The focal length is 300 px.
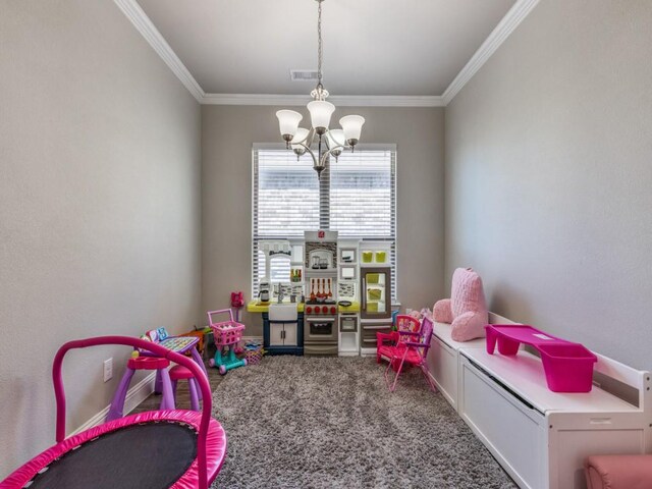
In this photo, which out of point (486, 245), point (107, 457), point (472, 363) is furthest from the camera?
point (486, 245)

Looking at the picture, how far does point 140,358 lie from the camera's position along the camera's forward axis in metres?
2.06

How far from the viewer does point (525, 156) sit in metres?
2.27

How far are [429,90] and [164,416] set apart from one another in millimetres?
3994

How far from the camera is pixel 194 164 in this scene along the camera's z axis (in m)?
3.52

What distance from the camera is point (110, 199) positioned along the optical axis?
208 cm

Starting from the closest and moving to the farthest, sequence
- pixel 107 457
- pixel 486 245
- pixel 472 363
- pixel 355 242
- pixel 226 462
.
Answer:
pixel 107 457 → pixel 226 462 → pixel 472 363 → pixel 486 245 → pixel 355 242

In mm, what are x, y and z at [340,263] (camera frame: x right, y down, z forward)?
(183, 234, 3664)

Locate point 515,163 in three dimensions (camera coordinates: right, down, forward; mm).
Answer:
(1536, -655, 2387)

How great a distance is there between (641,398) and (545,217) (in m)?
1.13

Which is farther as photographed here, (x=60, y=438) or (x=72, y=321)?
(x=72, y=321)

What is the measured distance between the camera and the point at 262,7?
227 centimetres

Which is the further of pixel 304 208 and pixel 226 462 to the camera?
pixel 304 208

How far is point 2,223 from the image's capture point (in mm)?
1364

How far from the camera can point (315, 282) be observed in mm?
3621

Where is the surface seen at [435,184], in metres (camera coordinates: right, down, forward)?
(1.42, -0.77, 3.82)

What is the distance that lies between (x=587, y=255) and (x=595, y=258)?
2.1 inches

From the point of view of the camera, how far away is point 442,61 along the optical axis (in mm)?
2992

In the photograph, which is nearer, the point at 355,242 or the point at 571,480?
the point at 571,480

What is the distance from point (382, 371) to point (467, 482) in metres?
1.39

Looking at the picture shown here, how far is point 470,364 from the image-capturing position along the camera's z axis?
210cm

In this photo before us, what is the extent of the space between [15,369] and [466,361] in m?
2.62

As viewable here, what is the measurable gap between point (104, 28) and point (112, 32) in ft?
0.28
